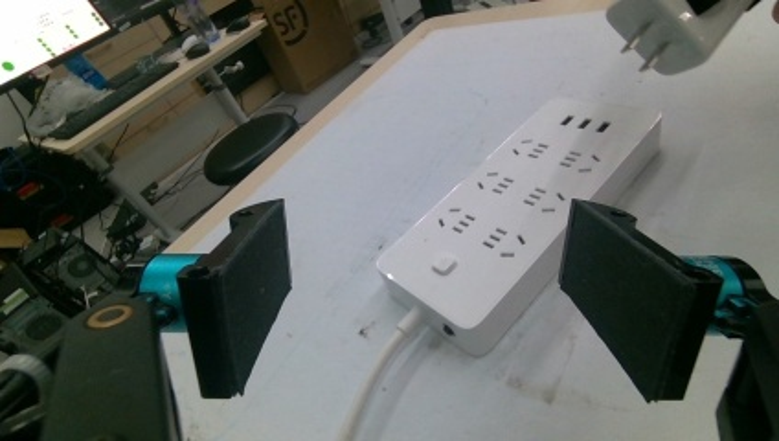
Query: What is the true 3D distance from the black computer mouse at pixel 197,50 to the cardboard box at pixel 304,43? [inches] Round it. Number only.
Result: 46
